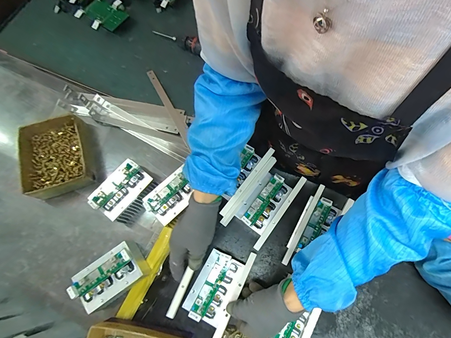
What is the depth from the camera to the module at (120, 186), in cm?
52.9
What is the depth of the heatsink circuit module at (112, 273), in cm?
47.6
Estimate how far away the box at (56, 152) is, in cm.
56.5
